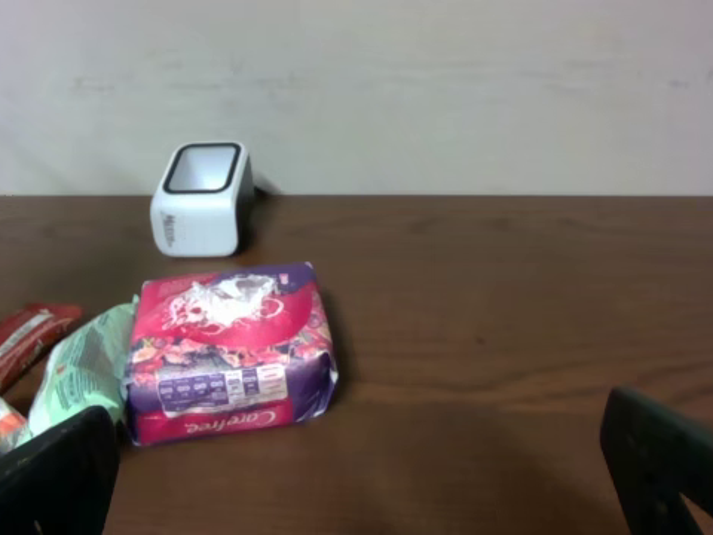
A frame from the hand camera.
In camera coordinates, the spot at (636, 82) has a depth of 51.2 cm.
From the spot at (277, 283) to the spot at (158, 262) it is 21.2 cm.
The scene depth at the spot at (277, 283) is 33.6 cm.
The estimated distance from the spot at (164, 503) to the spot at (516, 495) is 19.3 cm.
The direct distance between the spot at (23, 406) and the spot at (636, 82) works out to 63.1 cm.
